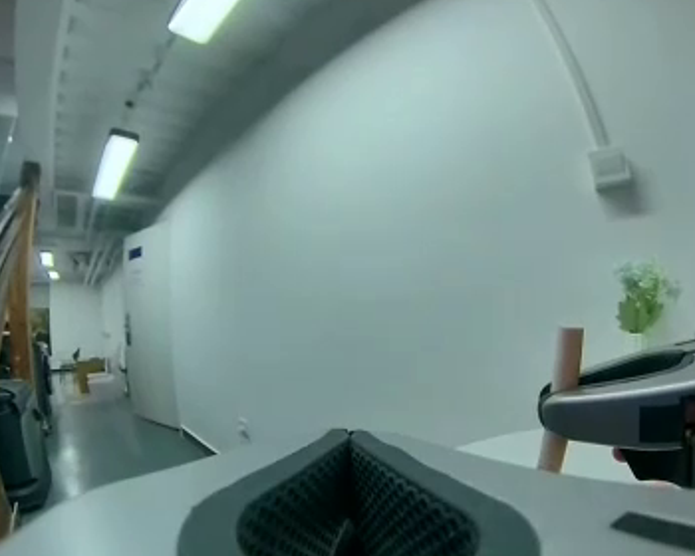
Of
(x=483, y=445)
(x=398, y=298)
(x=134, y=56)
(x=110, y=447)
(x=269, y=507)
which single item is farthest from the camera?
(x=110, y=447)

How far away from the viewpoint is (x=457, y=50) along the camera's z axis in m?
0.819

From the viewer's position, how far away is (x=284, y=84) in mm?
1420

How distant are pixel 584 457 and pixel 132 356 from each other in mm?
3712

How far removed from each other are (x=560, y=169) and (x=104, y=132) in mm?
2936

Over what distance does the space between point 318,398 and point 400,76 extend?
1299 mm

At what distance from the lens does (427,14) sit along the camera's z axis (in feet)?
2.890

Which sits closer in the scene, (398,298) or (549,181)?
(549,181)

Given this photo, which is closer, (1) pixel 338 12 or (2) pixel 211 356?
(1) pixel 338 12

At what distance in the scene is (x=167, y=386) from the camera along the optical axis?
247.9 centimetres

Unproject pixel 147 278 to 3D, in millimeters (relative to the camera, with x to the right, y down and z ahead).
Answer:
(-1992, 5, 2674)

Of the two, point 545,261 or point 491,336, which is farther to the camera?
point 491,336

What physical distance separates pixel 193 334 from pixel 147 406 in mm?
1436

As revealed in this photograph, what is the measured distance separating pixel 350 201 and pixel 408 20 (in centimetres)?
75.3

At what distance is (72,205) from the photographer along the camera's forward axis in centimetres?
264.9

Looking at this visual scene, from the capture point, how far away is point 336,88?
1171 millimetres

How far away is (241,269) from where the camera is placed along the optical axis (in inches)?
64.07

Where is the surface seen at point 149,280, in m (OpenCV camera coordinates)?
(-1.954, 0.025, 2.656)

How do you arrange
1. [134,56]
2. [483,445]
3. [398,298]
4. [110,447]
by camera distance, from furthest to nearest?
[110,447]
[134,56]
[398,298]
[483,445]

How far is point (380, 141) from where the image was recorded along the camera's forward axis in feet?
3.364

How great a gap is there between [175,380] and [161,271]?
3.353 ft

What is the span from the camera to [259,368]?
4.921ft

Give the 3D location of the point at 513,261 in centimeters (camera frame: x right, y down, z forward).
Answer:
(43.8, -4.6, 73.7)
